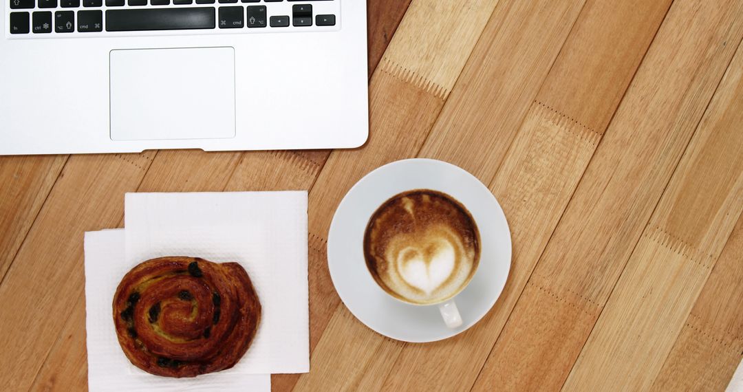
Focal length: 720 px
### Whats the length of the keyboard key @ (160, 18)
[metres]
Roughly 0.09 metres.

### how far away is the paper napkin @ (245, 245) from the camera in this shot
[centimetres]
Depth: 62 centimetres.

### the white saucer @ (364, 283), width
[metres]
Maybe 0.16 metres.

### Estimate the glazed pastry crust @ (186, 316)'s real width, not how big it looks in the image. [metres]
About 0.12 metres across.

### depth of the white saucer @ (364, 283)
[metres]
Approximately 0.62 metres.

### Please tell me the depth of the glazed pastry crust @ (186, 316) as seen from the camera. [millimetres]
About 591 millimetres from the camera.

